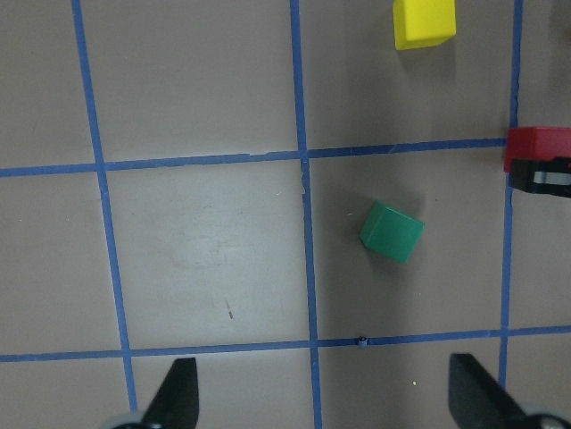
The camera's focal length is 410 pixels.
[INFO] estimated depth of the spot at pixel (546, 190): 37 cm.
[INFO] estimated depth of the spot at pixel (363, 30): 45 cm.
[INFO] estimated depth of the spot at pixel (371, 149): 48 cm.
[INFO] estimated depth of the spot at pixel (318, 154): 48 cm.
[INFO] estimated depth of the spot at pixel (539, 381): 53 cm.
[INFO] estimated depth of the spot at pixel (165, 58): 46 cm.
